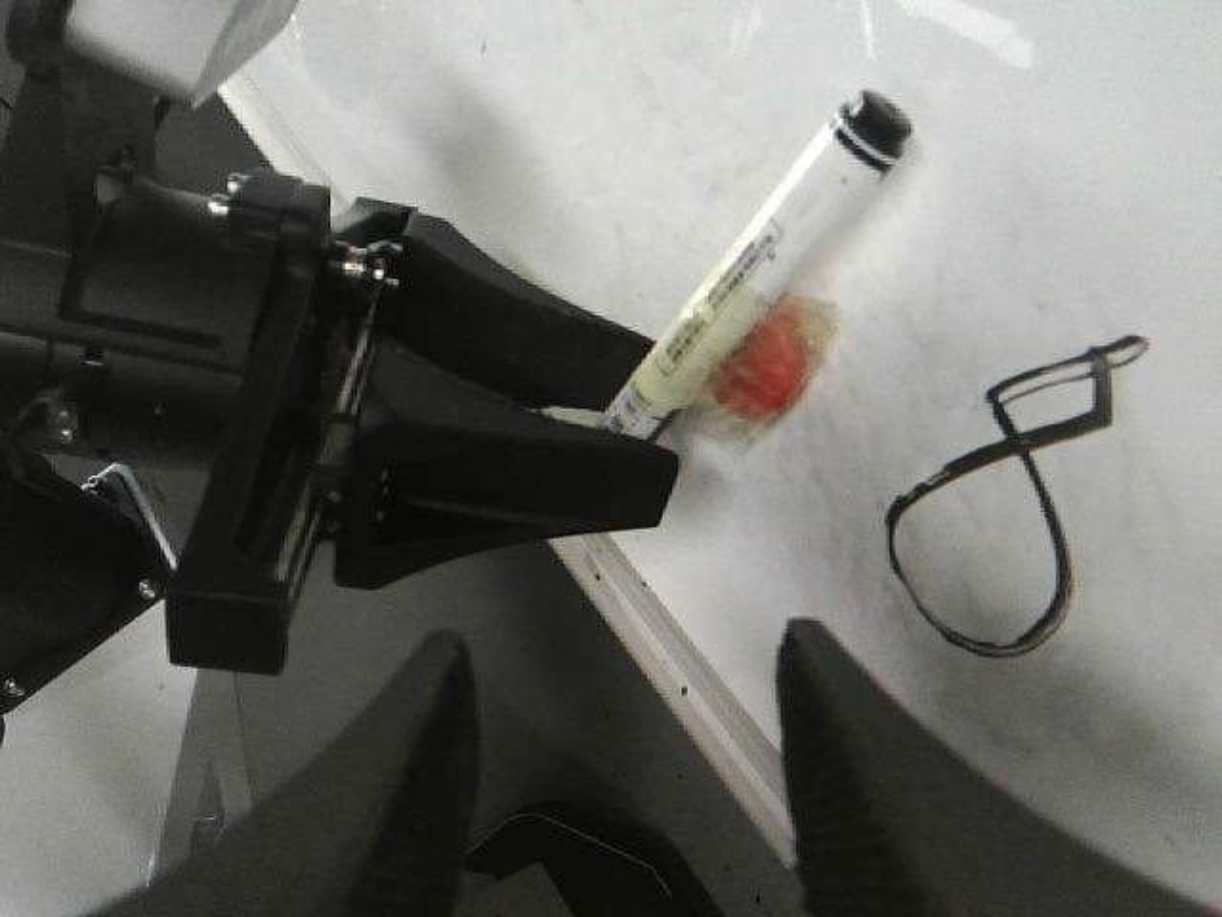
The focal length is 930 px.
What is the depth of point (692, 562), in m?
0.263
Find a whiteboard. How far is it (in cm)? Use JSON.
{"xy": [600, 142], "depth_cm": 26.6}
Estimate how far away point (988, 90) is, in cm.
18.1
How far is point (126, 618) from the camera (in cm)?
43.5
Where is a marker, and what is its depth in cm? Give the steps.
Pixel: (833, 180)
Edges: (728, 250), (784, 293)
Apparent span = sqrt((784 - 728)^2 + (293 - 250)^2) = 71 px
Real span: about 1.6 cm
Distance = focal length * real span / apparent span = 930 * 1.6 / 71 = 21.0 cm
